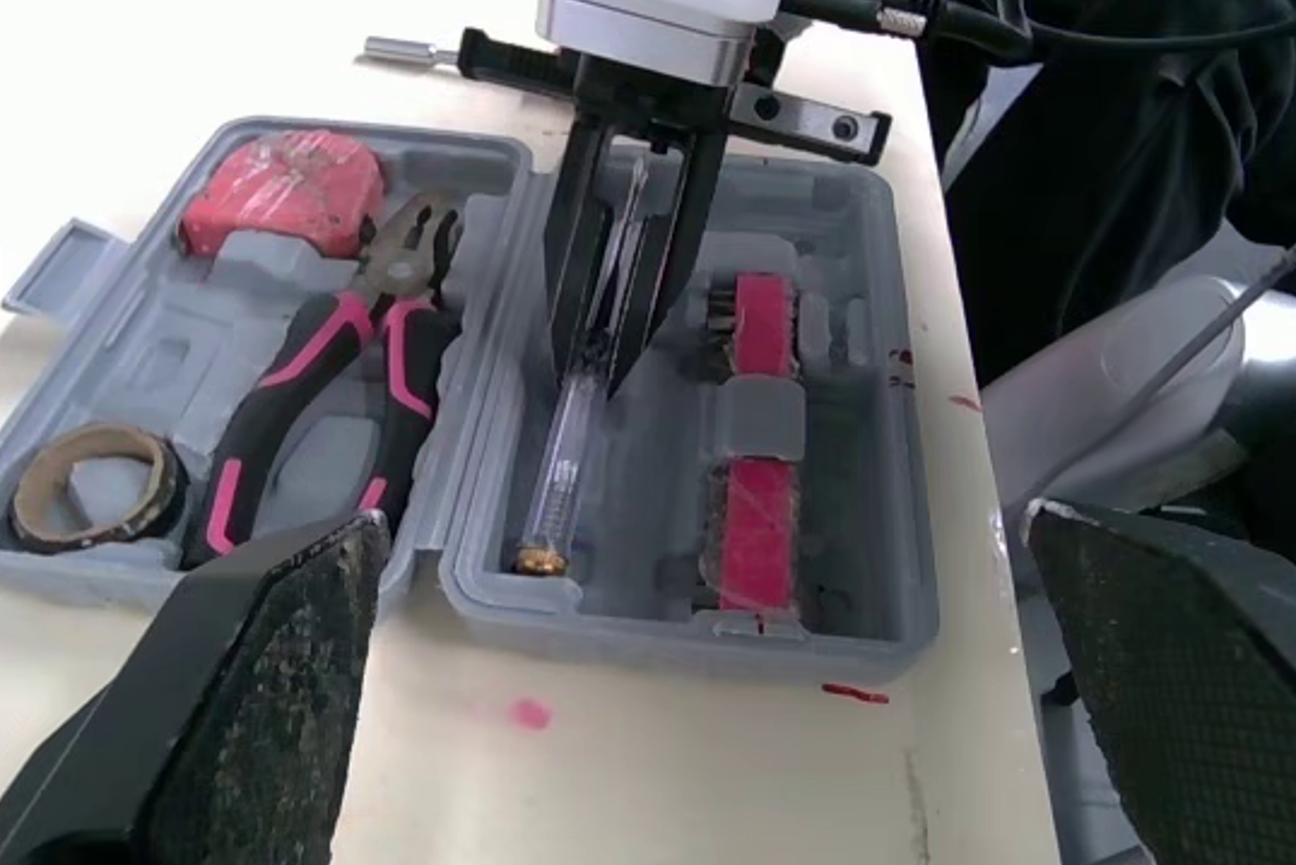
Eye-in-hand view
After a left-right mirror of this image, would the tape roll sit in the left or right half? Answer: right
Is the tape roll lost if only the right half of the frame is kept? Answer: yes
